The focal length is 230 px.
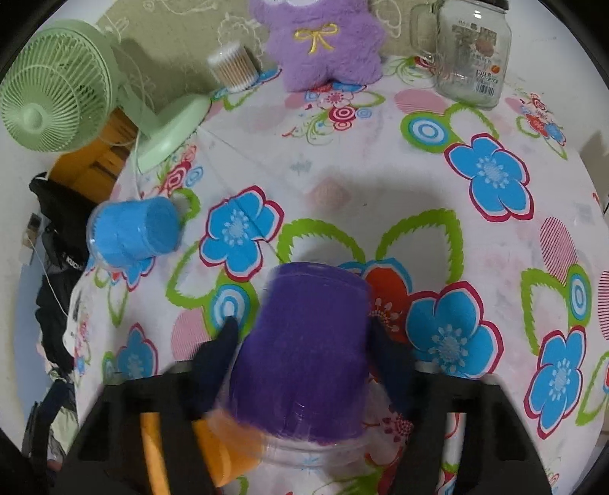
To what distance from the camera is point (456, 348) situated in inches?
4.31

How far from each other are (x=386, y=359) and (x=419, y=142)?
0.556 ft

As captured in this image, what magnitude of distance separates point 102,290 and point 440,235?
378 mm

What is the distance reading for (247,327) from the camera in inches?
6.02

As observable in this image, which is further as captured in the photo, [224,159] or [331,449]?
[224,159]

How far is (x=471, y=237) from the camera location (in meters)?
0.126

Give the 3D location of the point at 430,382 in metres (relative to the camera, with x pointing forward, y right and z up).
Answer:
(0.063, 0.043, -0.042)

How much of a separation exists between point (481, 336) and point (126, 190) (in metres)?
0.459

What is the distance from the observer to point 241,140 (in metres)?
0.223

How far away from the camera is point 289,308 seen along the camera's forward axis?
9.2 centimetres

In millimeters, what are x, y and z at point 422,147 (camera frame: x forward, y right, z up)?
(158, 97, 92)

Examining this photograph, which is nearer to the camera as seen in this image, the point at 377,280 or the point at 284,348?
the point at 284,348

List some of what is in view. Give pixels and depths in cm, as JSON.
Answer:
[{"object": "purple cup", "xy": [308, 350], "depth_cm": 8.2}]

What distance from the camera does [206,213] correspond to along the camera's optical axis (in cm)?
20.0

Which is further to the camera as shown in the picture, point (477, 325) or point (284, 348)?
point (477, 325)

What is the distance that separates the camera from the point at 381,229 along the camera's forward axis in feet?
0.484

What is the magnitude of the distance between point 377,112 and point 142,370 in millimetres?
336

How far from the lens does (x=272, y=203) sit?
18.0 centimetres
